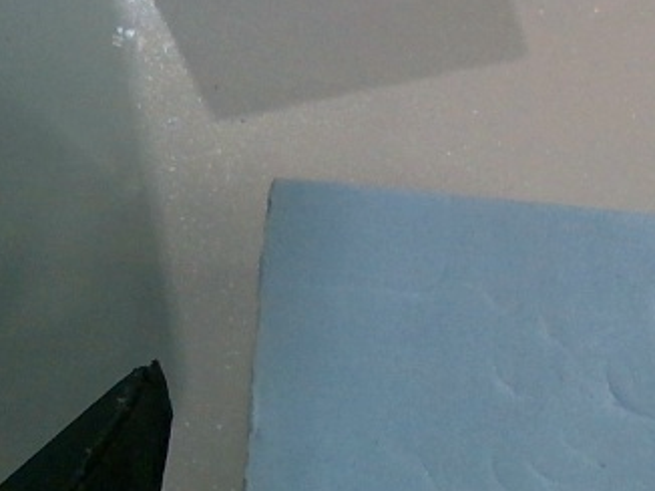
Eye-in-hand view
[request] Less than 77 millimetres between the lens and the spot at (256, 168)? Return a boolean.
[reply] False
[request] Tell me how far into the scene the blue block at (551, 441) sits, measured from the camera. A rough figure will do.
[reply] 73 millimetres.
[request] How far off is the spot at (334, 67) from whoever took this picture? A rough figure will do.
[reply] 146 millimetres.
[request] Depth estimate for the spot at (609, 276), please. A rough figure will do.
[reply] 76 millimetres.
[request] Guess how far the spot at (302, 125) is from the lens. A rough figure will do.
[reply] 144 millimetres.
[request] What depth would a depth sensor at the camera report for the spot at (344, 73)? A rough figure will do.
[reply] 146 millimetres.
